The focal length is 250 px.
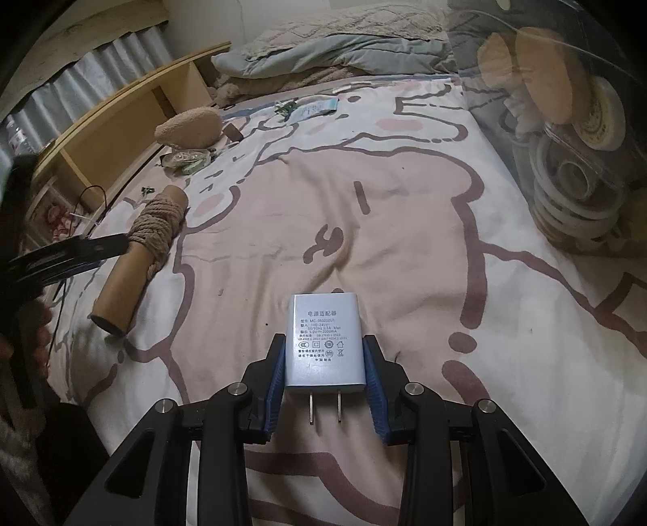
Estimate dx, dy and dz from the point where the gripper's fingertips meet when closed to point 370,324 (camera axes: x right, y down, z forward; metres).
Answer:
(0.022, -0.012, 0.001)

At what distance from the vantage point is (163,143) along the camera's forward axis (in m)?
0.38

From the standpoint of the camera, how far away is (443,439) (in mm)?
52

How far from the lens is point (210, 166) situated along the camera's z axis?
387mm

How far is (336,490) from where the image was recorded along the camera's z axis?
8.3 cm

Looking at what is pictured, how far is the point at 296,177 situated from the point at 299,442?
23.3 centimetres

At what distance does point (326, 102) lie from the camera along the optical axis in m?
0.38

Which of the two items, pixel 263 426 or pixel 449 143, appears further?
pixel 449 143

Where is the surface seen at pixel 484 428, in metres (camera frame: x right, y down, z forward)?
(0.047, 0.045, 0.054)

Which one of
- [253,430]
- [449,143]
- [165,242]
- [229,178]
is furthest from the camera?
[229,178]

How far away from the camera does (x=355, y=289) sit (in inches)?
5.74

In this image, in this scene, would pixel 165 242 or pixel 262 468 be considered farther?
pixel 165 242

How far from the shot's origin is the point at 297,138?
31.1 cm

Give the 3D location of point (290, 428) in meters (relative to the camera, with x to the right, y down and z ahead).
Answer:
(-0.018, 0.074, 0.107)

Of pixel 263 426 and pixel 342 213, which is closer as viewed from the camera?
pixel 263 426

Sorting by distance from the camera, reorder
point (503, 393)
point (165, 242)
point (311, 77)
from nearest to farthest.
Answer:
point (503, 393)
point (165, 242)
point (311, 77)

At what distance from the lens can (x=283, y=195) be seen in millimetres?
230

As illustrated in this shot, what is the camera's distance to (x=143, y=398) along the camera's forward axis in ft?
0.46

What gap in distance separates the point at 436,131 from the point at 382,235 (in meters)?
0.18

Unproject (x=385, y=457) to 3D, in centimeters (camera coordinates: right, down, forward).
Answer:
(2.7, 7.9, 8.8)

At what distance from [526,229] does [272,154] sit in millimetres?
305

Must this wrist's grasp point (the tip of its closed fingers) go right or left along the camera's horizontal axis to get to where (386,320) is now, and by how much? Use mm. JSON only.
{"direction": "right", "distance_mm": 31}

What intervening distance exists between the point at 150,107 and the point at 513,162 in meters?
1.31

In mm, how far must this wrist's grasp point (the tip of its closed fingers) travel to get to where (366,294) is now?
37

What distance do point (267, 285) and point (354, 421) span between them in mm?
106

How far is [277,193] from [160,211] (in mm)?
148

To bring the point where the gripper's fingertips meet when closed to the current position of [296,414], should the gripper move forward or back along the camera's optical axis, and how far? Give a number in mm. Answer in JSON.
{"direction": "back", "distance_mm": 18}
